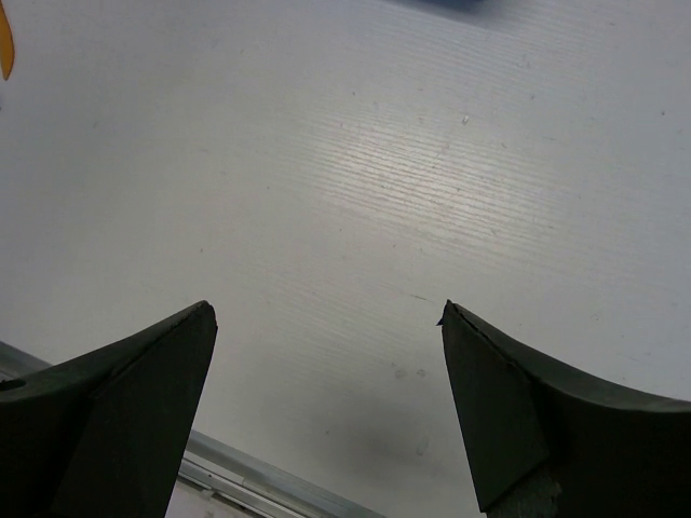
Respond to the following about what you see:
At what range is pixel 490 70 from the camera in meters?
0.294

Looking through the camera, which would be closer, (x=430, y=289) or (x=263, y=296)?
(x=430, y=289)

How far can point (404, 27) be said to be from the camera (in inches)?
12.03

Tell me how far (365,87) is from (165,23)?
0.176 meters

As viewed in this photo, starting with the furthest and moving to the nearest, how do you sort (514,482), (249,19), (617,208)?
(249,19) → (617,208) → (514,482)

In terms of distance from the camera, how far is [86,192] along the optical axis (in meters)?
0.348

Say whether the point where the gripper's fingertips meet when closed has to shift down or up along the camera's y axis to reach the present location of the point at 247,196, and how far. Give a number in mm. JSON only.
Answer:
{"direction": "up", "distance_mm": 69}

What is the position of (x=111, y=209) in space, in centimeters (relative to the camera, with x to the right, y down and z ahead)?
(-19.2, -4.6, 34.4)

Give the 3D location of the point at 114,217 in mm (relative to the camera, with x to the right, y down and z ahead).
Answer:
(-189, -39, 343)

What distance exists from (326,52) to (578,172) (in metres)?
0.199

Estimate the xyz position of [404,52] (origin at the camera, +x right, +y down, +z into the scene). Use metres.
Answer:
(0.042, -0.155, 0.305)

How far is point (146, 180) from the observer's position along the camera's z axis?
33.9cm

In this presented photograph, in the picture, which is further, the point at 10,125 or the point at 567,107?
the point at 10,125

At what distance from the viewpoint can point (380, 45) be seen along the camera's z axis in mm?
308

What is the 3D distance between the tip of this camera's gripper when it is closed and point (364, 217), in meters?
0.166

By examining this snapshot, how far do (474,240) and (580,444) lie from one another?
0.786 feet

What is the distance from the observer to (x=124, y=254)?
34.0cm

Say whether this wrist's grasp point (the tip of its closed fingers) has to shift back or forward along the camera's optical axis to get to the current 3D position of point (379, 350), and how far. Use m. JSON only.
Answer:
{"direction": "forward", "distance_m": 0.152}

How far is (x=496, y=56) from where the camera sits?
0.294m

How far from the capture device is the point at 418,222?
30.0cm

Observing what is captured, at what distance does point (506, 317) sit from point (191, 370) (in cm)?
22.4

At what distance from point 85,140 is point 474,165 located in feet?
1.030

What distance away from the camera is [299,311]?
31.3 cm

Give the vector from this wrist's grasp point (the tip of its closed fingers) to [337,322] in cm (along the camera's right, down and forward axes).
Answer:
(0.0, 2.5, 15.8)

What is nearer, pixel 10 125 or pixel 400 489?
pixel 400 489

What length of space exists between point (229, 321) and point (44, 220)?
0.188 m

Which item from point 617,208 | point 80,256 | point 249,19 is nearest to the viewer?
point 617,208
